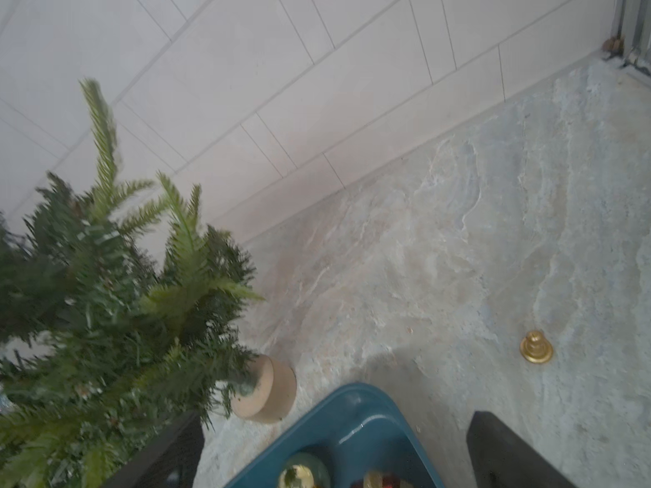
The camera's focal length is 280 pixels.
Forward distance along the gripper's pointing direction, fingertips to the loose gold cap at (535, 346) in cm? Round it. Return JSON.
Answer: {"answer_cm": 13}
fingertips to the gold ball at (302, 477) under 60 cm? Return JSON.
Answer: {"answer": true}
Looking down from my wrist, is the loose gold cap at (535, 346) off to my left? Return JSON.
Answer: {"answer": false}
